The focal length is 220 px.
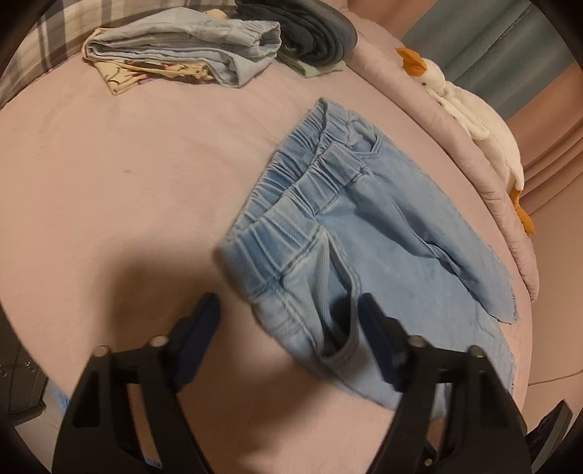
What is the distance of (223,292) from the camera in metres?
0.12

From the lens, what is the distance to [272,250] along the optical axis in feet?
0.39

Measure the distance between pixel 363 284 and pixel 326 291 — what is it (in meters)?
0.03

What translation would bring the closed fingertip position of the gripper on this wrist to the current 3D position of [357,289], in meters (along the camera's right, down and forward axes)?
(0.040, -0.002, 0.003)

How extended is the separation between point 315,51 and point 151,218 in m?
0.32

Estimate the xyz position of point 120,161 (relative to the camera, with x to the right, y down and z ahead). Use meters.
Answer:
(-0.120, -0.052, 0.112)

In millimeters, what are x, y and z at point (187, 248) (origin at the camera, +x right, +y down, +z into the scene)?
(-60, 6, 115)

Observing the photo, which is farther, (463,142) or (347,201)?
(463,142)

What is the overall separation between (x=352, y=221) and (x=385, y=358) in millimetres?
105

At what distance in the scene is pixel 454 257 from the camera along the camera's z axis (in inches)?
7.83

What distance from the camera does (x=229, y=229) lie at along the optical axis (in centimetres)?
13.1

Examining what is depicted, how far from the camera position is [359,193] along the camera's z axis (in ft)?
0.49

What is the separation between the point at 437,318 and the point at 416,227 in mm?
90

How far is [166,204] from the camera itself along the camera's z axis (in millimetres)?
119

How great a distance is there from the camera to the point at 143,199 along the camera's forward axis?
112 millimetres

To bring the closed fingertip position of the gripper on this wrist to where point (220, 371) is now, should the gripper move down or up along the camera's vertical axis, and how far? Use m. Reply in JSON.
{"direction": "down", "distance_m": 0.036}

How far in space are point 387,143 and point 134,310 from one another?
0.963ft

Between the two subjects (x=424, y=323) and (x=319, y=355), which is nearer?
(x=319, y=355)

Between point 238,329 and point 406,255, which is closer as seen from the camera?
point 238,329

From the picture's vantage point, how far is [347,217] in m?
0.16

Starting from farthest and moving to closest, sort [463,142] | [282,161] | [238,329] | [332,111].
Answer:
[463,142] > [332,111] > [282,161] > [238,329]

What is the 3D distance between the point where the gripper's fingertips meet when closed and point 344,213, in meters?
0.07

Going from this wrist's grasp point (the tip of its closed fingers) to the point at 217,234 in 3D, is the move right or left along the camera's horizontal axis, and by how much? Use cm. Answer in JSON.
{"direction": "left", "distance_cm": 4.5}

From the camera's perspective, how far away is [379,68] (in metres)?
0.36

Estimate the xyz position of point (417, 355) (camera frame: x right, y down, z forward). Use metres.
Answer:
(0.044, 0.042, 0.062)

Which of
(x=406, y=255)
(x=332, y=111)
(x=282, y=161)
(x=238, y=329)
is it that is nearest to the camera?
(x=238, y=329)

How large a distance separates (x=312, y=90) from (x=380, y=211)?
0.21 meters
